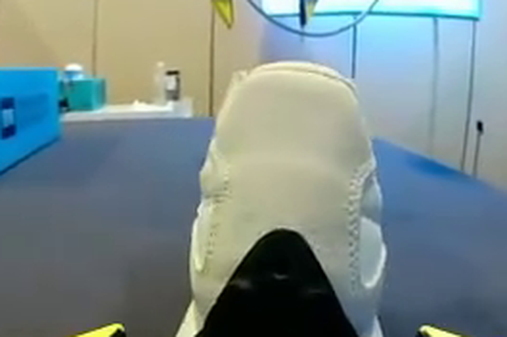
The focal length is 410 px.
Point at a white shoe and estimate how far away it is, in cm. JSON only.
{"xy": [287, 238], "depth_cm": 10.6}
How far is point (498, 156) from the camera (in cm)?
245.0
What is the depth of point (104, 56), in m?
2.271
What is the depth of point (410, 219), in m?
0.359
